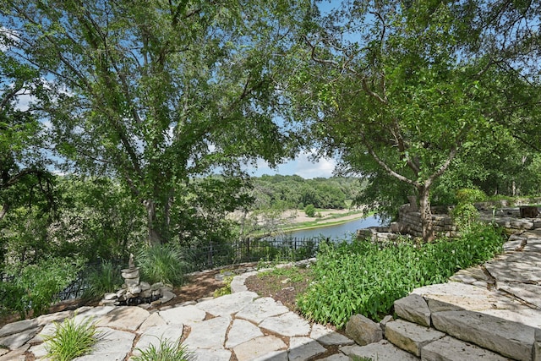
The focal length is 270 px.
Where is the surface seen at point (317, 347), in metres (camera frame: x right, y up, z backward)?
(0.40, -1.42, -2.29)

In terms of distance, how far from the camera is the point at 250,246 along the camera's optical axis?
7.78 meters

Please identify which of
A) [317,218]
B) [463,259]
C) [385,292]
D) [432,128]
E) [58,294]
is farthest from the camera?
[317,218]

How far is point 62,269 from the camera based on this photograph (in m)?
4.39

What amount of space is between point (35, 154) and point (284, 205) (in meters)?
7.66

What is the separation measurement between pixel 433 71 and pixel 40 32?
7.56 m

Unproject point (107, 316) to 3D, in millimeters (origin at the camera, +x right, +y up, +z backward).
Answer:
(-1962, -1641, -3248)

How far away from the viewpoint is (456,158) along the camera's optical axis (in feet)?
20.5

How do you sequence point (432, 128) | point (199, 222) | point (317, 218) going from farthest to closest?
point (317, 218) → point (199, 222) → point (432, 128)

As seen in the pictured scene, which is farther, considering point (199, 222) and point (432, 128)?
point (199, 222)

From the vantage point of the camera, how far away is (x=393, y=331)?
218cm

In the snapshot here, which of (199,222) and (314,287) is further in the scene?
(199,222)

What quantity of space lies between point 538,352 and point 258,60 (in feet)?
20.2

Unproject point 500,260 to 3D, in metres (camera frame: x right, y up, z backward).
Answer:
(2.86, -1.00, -3.34)

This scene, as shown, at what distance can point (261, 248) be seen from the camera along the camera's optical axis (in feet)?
25.4

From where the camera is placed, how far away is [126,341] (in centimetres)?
264

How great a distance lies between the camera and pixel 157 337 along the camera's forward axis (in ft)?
8.70

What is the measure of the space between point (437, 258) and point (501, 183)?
51.2 ft

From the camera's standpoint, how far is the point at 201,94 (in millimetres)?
7090

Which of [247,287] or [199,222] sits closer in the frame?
[247,287]

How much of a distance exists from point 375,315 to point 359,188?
11.8 meters

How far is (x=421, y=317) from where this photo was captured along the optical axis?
7.19ft

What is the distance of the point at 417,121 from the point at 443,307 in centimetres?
281
